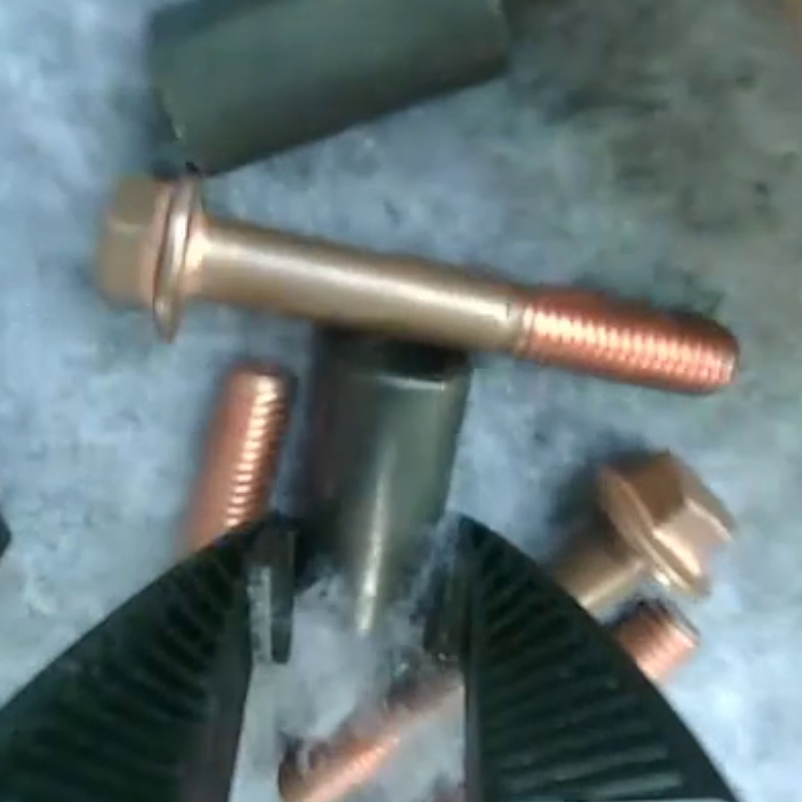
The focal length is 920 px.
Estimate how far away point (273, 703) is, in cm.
13.4
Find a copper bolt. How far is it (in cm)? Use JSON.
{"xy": [169, 255], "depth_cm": 9.9}
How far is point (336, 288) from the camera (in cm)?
10.5
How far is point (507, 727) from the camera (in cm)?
8.7
